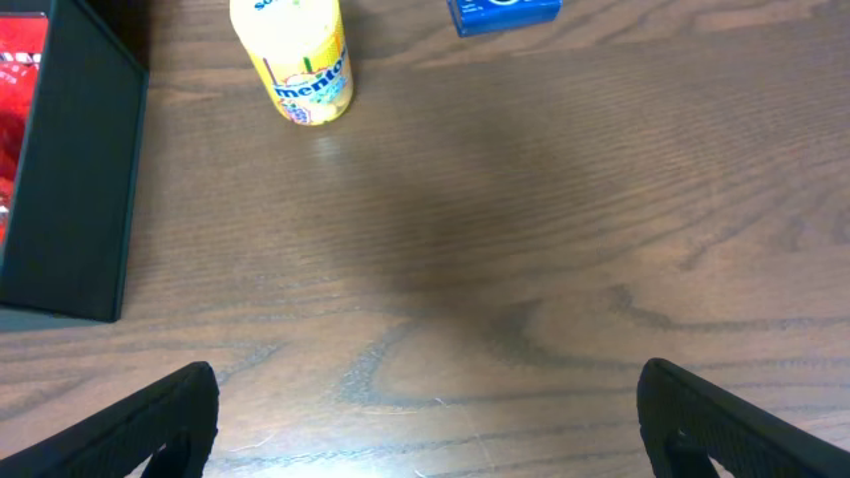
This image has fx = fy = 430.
- What's the along-axis gap between the gripper tips and the bottle at pixel column 290, row 33, in centimeters?
- 16.9 centimetres
- From the wrist cam's point of view, where is the bottle at pixel column 290, row 33 relative to the gripper's aim, horizontally and vertically, in centimeters?
- 6.8 centimetres left / 7.5 centimetres up
